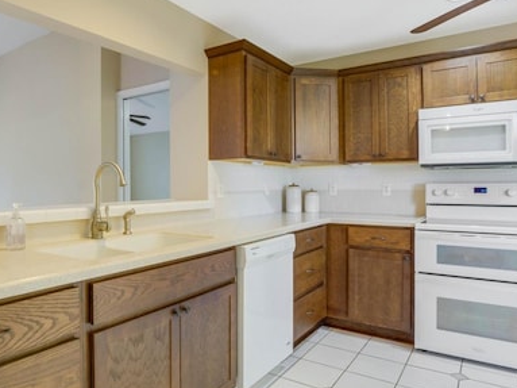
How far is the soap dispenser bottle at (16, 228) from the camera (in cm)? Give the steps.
Endpoints: (15, 202), (15, 249)
Physical size ≈ 20.0 cm
Size in pixels = 249 - 202 = 47 px
Focal length ≈ 370 px
Distance from the camera = focal length * physical size / size in pixels = 370 * 20.0 / 47 = 157.4 cm
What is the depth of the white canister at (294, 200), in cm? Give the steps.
Endpoints: (293, 183), (294, 213)
Physical size ≈ 28.7 cm
Size in pixels = sqrt((294 - 293)^2 + (213 - 183)^2) = 30 px
Distance from the camera = focal length * physical size / size in pixels = 370 * 28.7 / 30 = 354.0 cm
